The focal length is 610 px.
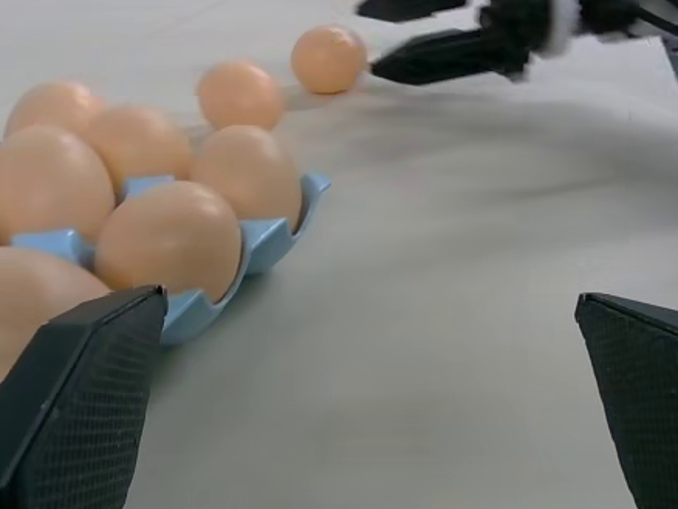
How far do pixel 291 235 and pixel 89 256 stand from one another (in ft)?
0.232

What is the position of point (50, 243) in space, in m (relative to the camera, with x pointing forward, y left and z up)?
(0.178, 0.085, 0.003)

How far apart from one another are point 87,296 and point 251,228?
0.215 ft

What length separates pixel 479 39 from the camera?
0.352m

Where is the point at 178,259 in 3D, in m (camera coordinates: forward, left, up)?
(0.172, 0.045, -0.001)

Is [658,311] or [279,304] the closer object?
[658,311]

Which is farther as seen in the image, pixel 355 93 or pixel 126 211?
pixel 355 93

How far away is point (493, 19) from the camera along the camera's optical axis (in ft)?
1.137

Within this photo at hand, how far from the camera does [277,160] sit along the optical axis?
0.219m

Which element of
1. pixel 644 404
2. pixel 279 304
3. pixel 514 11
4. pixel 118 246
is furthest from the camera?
pixel 514 11

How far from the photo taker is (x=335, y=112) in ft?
1.241

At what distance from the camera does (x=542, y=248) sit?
0.267m

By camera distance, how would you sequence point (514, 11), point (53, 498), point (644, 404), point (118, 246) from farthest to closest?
point (514, 11), point (118, 246), point (644, 404), point (53, 498)

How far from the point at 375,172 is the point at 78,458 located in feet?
0.855

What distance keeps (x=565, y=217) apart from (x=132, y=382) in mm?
247

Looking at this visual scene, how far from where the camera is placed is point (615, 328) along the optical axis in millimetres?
93

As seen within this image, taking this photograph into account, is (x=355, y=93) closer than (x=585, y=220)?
No

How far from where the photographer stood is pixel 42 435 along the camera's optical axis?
6.0cm

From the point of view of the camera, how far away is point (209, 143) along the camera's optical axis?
0.221m

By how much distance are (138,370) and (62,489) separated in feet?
0.088

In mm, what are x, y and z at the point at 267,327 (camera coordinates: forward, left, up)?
(217, 26, -26)

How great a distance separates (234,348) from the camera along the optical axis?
0.208m

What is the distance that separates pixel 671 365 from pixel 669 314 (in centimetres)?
1.1
